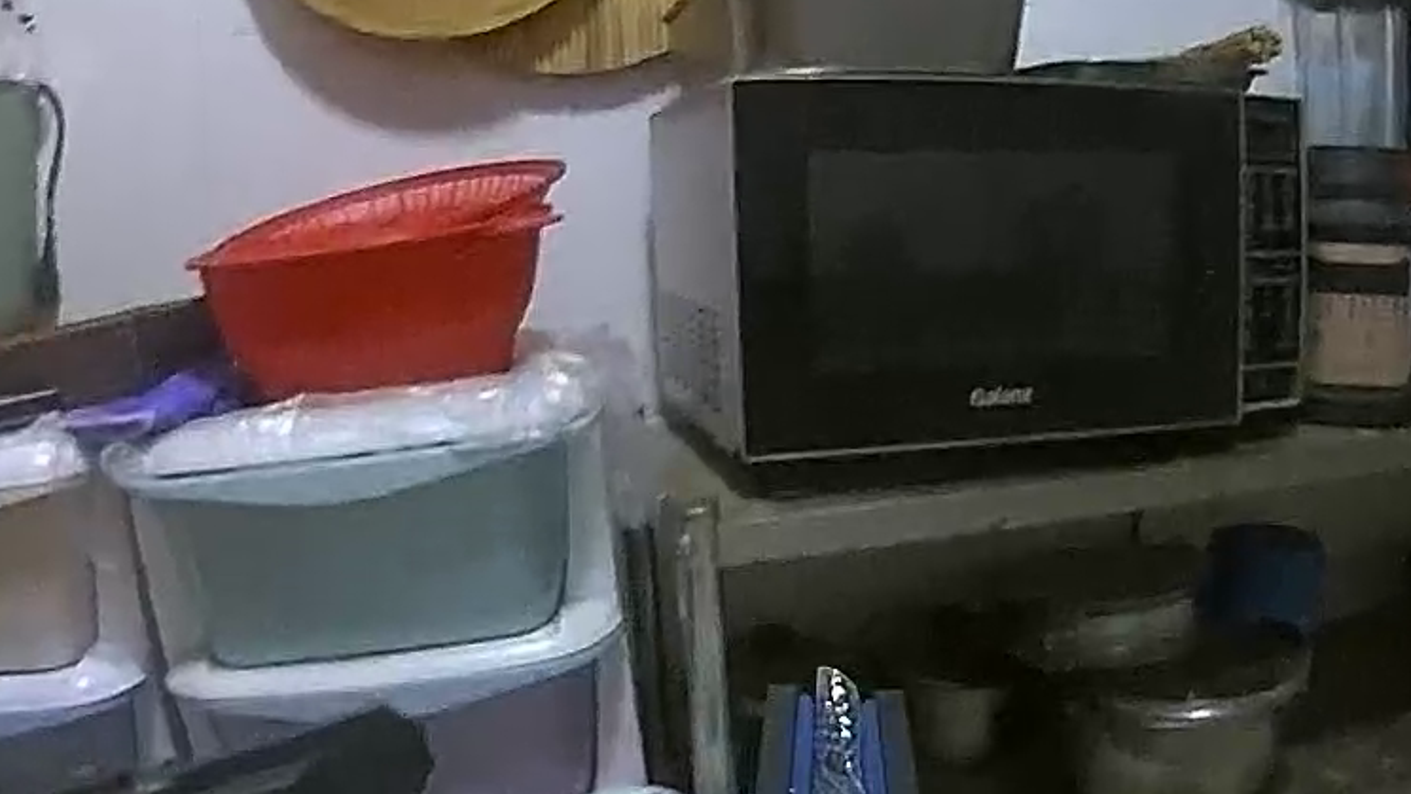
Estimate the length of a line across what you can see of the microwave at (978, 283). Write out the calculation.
Actual size: about 25.8 cm
Edge pixels: (971, 76), (985, 449)
Size in the image = sqrt((985 - 971)^2 + (449 - 76)^2) = 373 px
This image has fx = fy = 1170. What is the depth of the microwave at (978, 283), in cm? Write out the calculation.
Distance from the camera = focal length * actual size / size in the image = 1170 * 25.8 / 373 = 80.9 cm
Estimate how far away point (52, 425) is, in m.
0.674
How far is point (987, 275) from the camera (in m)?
0.788
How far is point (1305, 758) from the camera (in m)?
1.051
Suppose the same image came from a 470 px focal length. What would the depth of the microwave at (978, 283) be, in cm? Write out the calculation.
Distance from the camera = focal length * actual size / size in the image = 470 * 25.8 / 373 = 32.5 cm
